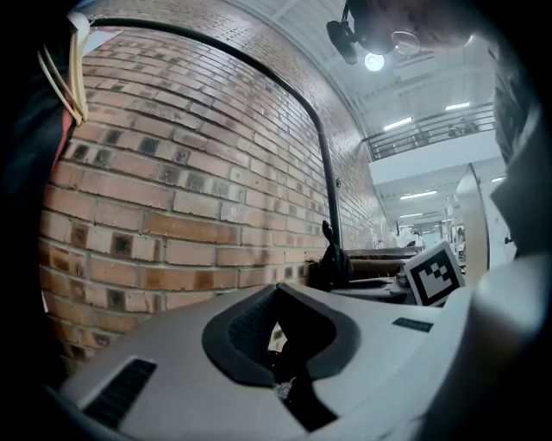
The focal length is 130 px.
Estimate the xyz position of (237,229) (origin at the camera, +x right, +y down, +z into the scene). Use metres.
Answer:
(-0.113, 0.028, 0.365)

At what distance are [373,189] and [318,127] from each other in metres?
3.17

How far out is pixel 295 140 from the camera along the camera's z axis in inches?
24.84

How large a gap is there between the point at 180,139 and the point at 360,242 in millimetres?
1585

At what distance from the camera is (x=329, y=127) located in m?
1.10

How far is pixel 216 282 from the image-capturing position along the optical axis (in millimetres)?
301

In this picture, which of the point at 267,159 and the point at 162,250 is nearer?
the point at 162,250

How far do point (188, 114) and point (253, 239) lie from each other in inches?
17.25

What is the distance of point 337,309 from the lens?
63mm

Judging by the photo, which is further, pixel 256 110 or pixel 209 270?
pixel 256 110

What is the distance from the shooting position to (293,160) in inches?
23.27

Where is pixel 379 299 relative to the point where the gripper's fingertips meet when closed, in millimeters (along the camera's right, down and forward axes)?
(132, 56, 25)

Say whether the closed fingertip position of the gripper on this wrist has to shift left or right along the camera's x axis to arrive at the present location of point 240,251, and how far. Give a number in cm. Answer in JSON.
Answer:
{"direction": "left", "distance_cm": 11.4}

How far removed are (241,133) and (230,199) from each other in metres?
0.25

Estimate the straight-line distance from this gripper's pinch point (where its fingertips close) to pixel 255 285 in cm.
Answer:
31.5

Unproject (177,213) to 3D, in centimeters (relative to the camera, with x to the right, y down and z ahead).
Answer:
(-23.5, -1.5, 26.3)

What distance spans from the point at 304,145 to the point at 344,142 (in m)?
1.14

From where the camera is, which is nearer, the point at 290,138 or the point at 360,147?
the point at 290,138

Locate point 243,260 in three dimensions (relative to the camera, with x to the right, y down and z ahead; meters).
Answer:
(-0.097, 0.119, 0.363)

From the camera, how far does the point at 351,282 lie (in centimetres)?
21.8

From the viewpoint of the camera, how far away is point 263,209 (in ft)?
1.43

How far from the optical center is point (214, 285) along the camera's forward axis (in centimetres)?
29.7

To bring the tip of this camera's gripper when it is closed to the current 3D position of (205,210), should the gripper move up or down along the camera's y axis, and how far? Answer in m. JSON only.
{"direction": "up", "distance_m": 0.077}

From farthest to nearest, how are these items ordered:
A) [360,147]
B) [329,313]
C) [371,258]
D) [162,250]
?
1. [360,147]
2. [371,258]
3. [162,250]
4. [329,313]

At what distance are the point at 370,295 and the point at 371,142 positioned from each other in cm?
488.2

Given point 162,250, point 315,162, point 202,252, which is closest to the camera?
point 162,250

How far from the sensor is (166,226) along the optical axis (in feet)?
0.80
